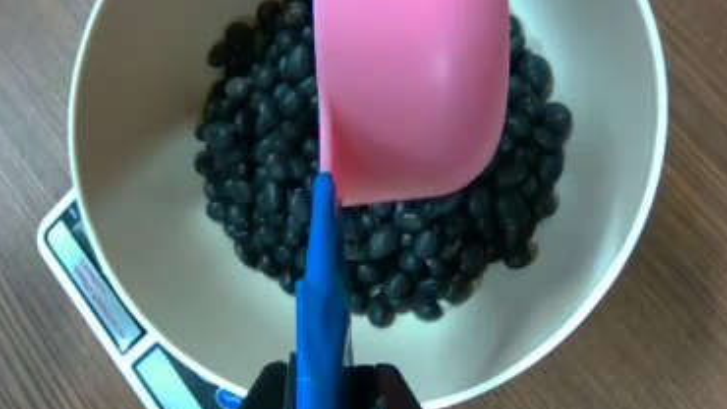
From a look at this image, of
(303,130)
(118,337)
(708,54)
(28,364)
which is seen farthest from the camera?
(28,364)

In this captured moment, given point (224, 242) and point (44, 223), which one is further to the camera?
point (44, 223)

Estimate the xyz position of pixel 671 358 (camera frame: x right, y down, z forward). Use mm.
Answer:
(118, 59, 253)

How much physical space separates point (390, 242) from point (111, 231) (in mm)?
89

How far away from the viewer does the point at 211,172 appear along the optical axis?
0.775ft

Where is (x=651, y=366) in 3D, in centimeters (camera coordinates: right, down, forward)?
(11.0, 6.2, 25.4)

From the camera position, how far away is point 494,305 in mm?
204

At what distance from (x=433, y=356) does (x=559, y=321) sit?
0.045 m

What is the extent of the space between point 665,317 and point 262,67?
181 millimetres

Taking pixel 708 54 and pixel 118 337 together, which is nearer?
pixel 708 54

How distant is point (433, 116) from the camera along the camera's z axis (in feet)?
0.403

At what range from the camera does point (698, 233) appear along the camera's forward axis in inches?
9.94

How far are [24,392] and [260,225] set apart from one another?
166 mm

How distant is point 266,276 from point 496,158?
0.092m

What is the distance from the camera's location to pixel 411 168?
12.9 centimetres

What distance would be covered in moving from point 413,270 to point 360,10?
11.7 cm

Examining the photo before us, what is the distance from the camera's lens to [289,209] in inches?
8.76

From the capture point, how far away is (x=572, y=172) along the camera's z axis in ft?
0.676

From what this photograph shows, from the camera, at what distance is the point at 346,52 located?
120 mm

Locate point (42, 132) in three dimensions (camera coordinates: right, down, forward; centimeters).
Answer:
(-15.9, -3.5, 30.6)

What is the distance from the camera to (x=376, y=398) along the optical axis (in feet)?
0.271

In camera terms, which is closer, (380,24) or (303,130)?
(380,24)

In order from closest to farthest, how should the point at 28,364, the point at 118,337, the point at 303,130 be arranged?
the point at 303,130 → the point at 118,337 → the point at 28,364
